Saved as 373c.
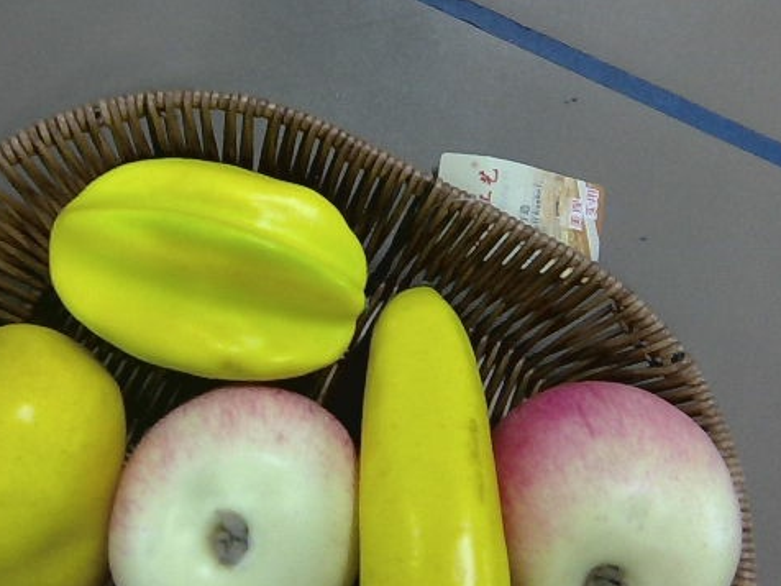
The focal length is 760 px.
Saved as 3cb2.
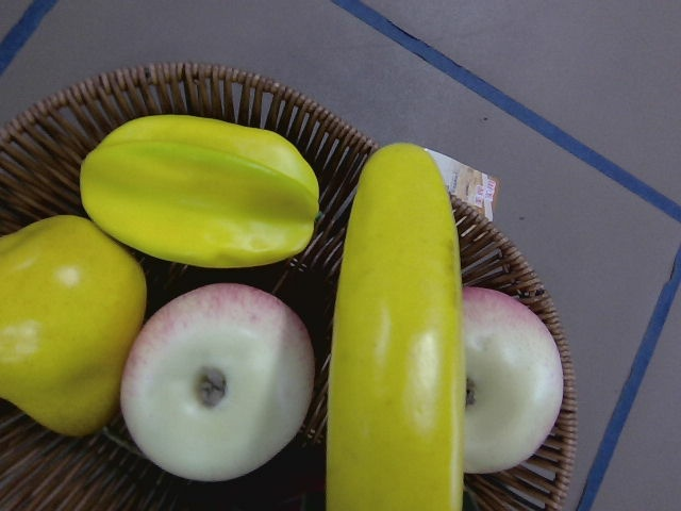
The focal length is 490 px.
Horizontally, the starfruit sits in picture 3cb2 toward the left.
